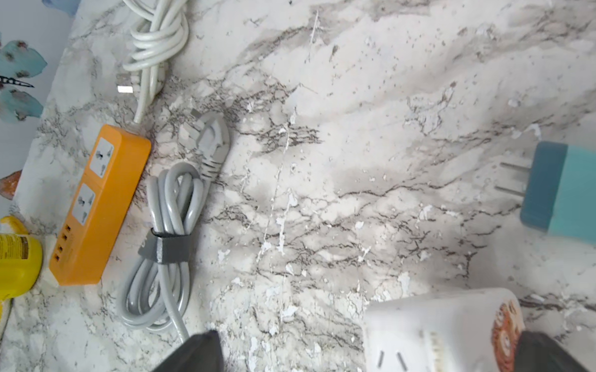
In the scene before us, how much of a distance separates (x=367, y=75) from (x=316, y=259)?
0.446 feet

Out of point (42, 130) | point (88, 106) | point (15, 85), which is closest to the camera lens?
point (88, 106)

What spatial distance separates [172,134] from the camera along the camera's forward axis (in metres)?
0.393

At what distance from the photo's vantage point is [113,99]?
487 mm

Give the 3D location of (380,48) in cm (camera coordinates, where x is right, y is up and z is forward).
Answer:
(6.5, 10.0, 24.8)

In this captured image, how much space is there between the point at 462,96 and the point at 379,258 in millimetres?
115

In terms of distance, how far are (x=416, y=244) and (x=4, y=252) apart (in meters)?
0.496

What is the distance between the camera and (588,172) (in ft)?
0.446

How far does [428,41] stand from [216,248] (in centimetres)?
23.9

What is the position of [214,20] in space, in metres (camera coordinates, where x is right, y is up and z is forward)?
(-0.089, 0.172, 0.386)

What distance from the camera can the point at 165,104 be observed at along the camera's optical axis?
412 millimetres

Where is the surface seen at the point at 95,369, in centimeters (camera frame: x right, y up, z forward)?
(-19.7, -17.1, 39.1)

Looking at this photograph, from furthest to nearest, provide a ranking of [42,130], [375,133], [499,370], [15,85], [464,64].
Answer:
[15,85], [42,130], [375,133], [464,64], [499,370]

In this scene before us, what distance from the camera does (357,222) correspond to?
236 mm

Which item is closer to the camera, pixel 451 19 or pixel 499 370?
pixel 499 370

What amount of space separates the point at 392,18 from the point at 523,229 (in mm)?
171

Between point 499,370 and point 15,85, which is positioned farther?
point 15,85

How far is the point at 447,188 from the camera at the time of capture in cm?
20.1

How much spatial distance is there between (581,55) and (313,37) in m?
0.202

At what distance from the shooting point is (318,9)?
0.966ft

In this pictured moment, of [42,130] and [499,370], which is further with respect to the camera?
[42,130]

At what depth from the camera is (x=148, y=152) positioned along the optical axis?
0.401 metres

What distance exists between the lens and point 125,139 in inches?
15.11
